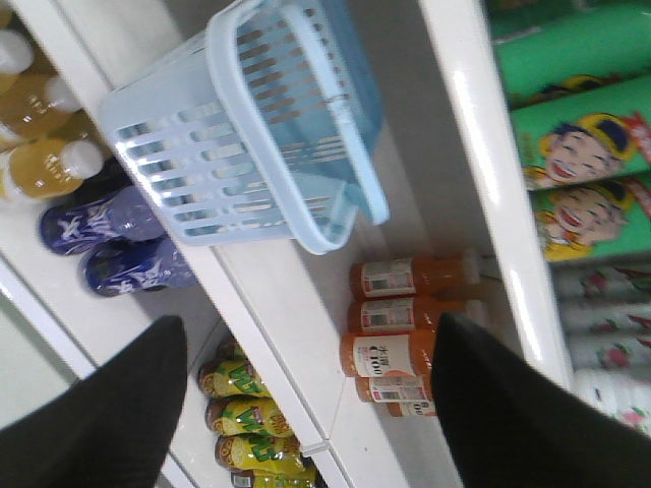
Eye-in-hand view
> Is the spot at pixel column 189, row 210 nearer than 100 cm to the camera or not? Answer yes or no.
yes
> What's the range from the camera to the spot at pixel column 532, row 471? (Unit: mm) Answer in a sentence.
From where the picture was taken, the spot at pixel column 532, row 471 is about 74 mm away.
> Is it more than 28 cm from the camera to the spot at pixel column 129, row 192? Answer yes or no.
yes
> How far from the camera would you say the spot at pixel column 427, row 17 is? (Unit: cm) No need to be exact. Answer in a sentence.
The camera sees the spot at pixel column 427, row 17 at a depth of 27 cm.
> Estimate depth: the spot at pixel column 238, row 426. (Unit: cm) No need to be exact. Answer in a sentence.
Relative to the camera, the spot at pixel column 238, row 426 sits at a depth of 86 cm.
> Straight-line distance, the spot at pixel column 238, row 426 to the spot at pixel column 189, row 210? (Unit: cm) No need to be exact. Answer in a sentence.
The distance from the spot at pixel column 238, row 426 to the spot at pixel column 189, row 210 is 56 cm.
